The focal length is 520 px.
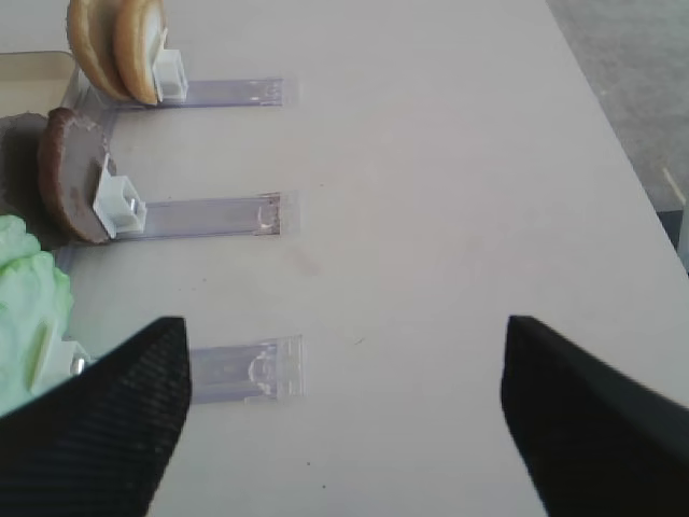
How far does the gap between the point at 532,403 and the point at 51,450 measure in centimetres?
8.4

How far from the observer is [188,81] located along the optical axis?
498 mm

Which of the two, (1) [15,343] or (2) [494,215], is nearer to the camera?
(1) [15,343]

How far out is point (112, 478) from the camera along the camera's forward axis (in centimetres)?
8.6

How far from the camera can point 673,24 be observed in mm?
2013

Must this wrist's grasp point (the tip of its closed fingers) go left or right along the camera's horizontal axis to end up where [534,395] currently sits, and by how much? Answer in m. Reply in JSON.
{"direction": "right", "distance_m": 0.037}

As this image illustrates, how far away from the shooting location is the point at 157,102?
0.477 meters

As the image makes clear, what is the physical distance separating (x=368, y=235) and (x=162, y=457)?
29.7 centimetres

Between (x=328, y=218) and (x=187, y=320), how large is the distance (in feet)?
0.418

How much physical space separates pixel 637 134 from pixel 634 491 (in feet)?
5.987

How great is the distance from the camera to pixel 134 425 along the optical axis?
94mm

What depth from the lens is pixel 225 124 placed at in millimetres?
466

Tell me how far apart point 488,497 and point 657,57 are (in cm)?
204.9

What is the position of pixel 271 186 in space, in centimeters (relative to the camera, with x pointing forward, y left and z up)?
(42.2, 6.1, 4.4)

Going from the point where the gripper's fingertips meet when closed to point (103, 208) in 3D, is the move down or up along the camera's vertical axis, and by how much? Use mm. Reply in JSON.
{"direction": "up", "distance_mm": 48}

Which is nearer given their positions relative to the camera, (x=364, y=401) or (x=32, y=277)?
(x=32, y=277)

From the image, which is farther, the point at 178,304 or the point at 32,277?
the point at 178,304

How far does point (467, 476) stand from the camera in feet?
0.969

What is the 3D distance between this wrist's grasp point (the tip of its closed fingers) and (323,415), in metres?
0.208

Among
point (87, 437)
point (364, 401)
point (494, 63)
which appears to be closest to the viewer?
point (87, 437)

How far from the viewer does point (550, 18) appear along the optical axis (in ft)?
1.855

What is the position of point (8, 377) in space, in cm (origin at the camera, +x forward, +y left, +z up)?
(25.4, 16.2, -6.5)

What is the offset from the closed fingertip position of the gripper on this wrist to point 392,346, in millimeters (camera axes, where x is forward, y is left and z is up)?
(219, -30, -43)

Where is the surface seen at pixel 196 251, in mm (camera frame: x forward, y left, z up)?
(386, 111, -7)

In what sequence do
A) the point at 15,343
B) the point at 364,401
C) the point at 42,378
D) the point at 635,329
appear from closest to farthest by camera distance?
the point at 15,343 → the point at 42,378 → the point at 364,401 → the point at 635,329

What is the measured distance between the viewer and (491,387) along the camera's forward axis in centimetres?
32.6

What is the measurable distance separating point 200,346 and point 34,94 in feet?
1.027
